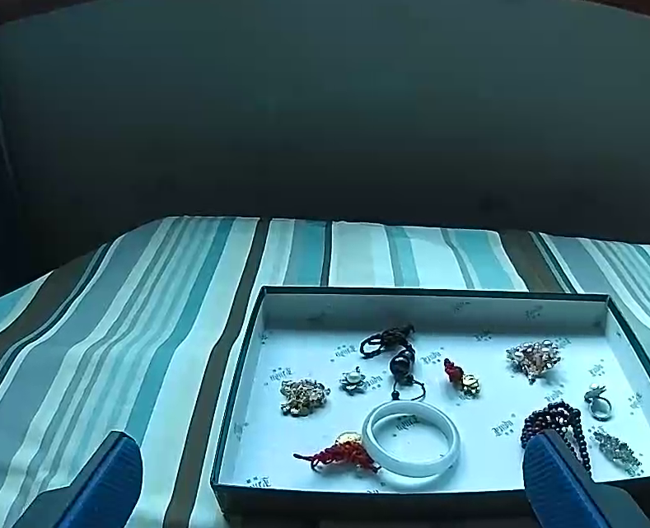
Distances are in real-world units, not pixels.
Going straight from point x=144, y=108 to point x=133, y=67 covers 0.08 m.
Between point x=53, y=390 and point x=144, y=108, the one more in the foreground is point x=53, y=390.
The distance from the camera to point x=142, y=444 is 0.34 m.
From the lens, point x=259, y=371 is about 0.40 m away.
The z-distance from the camera to point x=328, y=182 is 0.87 m.
